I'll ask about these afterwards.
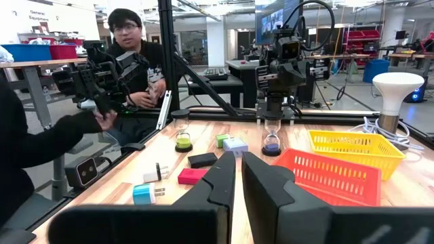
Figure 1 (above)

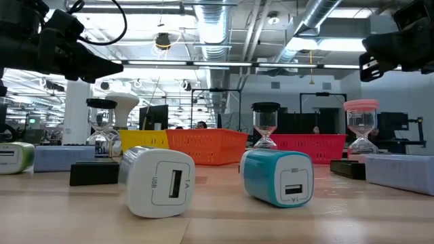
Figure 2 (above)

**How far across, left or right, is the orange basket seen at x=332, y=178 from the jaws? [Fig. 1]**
Best guess: 0.198 m to the right.

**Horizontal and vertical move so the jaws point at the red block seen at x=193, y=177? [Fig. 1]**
I'd say 0.057 m to the left and 0.188 m down.

